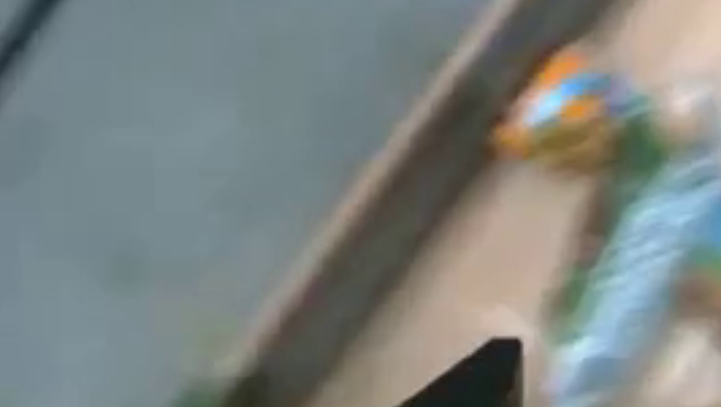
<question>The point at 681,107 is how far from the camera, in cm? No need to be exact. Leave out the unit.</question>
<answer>21</answer>
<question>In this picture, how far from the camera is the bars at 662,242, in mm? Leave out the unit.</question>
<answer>219</answer>
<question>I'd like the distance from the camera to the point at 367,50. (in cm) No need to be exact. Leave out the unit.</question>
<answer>134</answer>
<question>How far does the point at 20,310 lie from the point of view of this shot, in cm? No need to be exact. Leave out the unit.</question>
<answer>155</answer>
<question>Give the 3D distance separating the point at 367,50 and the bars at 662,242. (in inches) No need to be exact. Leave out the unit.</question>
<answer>45</answer>
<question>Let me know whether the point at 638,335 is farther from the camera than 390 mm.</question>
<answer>No</answer>
